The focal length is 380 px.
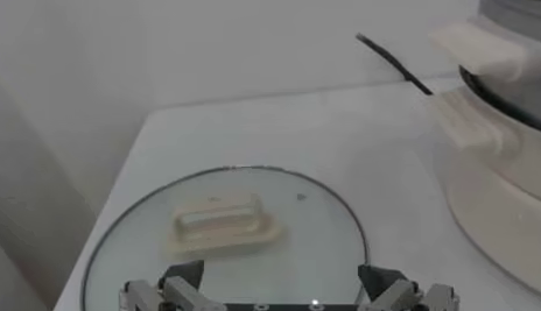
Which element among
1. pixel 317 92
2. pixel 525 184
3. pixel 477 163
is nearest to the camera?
pixel 525 184

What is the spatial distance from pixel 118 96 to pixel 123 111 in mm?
29

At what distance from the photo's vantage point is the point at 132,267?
1.237 ft

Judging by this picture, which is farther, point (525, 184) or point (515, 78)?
point (525, 184)

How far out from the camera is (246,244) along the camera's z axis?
15.31 inches

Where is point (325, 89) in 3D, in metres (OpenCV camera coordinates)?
(0.094, -0.113, 0.667)

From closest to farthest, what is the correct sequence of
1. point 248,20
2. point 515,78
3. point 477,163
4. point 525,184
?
1. point 515,78
2. point 525,184
3. point 477,163
4. point 248,20

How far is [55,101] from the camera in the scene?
2.134ft

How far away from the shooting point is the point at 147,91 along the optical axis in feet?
2.134

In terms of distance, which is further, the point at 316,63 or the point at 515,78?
the point at 316,63

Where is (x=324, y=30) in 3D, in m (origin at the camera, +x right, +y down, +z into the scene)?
(0.084, -0.193, 0.611)

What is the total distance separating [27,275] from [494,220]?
0.989 meters

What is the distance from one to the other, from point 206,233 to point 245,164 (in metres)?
0.170

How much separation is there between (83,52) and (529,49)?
0.592 m

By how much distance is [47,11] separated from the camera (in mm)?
571

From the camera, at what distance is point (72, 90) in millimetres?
641

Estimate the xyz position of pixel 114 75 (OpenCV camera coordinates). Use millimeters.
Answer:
(-256, -131, 631)

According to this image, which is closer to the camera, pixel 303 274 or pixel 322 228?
pixel 303 274

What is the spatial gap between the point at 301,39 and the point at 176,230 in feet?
1.277

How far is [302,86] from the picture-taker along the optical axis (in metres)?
0.663

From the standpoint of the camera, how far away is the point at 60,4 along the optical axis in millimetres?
567

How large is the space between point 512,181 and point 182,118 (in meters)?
0.478

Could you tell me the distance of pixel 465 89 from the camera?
0.339m
